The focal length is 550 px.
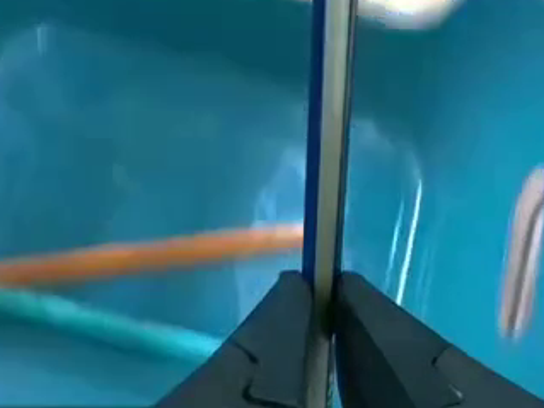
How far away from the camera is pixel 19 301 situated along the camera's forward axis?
0.864 feet

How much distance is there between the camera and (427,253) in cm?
28.3

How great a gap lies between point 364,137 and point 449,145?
4.7 cm

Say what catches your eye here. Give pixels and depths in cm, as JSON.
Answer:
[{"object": "orange pencil", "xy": [140, 253], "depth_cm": 27.5}]

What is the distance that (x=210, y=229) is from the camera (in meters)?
0.28

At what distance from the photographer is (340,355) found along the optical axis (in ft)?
0.30

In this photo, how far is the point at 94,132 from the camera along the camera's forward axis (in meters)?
0.29

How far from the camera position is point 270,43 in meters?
0.29

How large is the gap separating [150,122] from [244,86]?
0.178 feet

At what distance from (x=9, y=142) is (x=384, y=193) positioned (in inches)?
7.75

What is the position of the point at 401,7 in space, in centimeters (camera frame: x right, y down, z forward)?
(7.6, -11.5, 32.3)

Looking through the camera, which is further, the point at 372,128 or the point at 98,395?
the point at 372,128

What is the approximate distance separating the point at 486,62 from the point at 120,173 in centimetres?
18.2

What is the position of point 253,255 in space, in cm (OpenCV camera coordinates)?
(-0.9, 2.6, 28.0)

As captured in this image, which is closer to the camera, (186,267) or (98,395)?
(98,395)

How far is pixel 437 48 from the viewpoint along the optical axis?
0.815 ft

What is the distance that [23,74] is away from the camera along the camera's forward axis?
29.4 centimetres

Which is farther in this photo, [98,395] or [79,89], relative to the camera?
[79,89]
